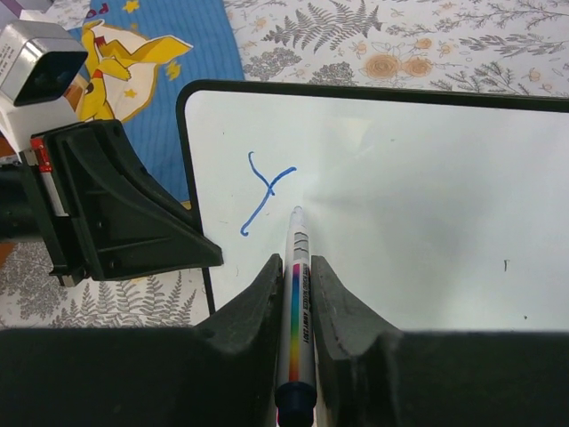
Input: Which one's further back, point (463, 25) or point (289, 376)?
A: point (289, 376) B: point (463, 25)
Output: B
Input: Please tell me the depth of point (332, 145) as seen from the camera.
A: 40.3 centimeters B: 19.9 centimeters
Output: B
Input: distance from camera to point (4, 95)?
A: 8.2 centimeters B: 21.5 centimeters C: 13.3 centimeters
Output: B
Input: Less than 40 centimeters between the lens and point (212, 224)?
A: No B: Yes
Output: B
